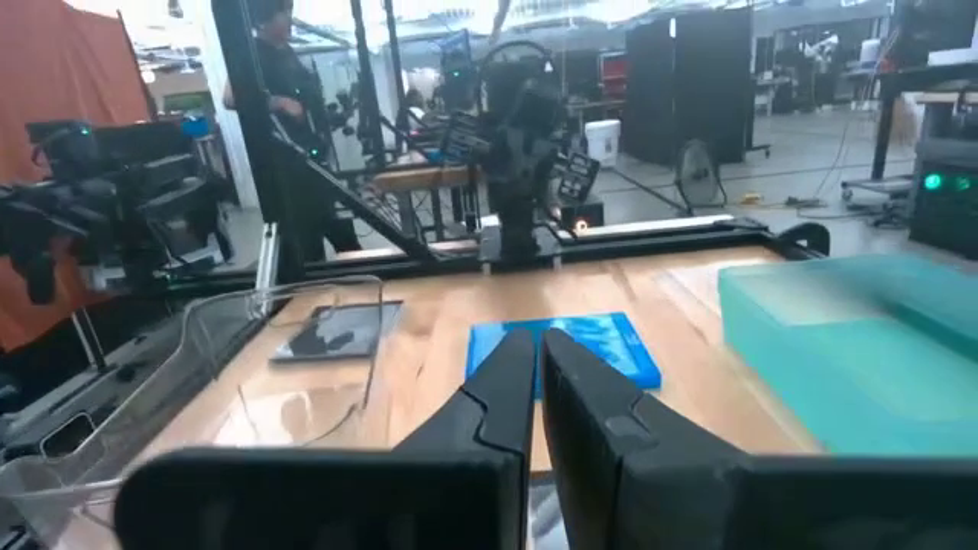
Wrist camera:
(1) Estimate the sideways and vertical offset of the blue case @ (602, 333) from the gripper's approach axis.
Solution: 107 millimeters right, 178 millimeters down
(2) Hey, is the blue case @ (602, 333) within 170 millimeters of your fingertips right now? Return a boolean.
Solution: False
